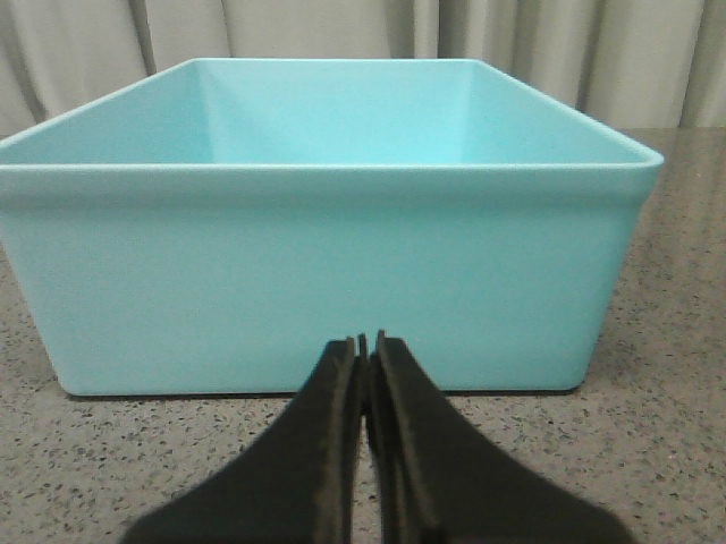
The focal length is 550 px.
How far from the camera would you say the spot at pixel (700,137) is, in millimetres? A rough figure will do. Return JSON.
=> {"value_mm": 644}
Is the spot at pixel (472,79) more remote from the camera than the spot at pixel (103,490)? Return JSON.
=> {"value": true}
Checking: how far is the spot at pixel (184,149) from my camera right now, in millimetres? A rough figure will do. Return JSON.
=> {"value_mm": 416}
